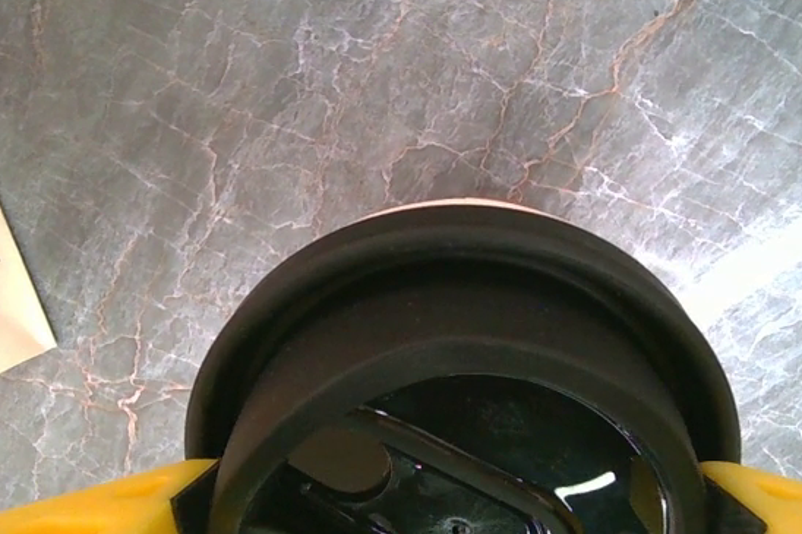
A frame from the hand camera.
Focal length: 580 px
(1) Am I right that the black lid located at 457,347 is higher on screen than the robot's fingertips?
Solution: Yes
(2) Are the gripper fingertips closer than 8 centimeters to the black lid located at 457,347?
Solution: Yes
